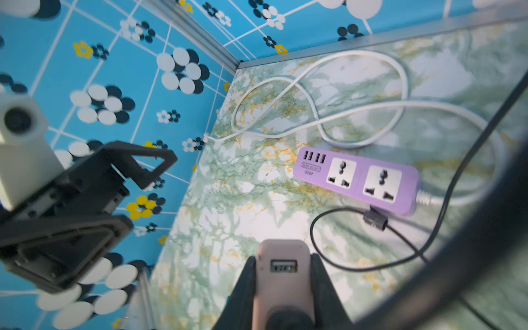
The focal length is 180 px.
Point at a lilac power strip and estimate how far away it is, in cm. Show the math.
Position in the image: (382, 183)
Edge pixels: (294, 166), (416, 192)
Apparent span = sqrt((416 - 294)**2 + (192 - 166)**2) = 125 px
Real span ~ 15.5 cm
Distance = focal length * real span / apparent span = 180 * 15.5 / 125 = 22.3 cm
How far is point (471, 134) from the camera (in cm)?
19.6
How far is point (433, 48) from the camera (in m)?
0.244
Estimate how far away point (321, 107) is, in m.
0.334
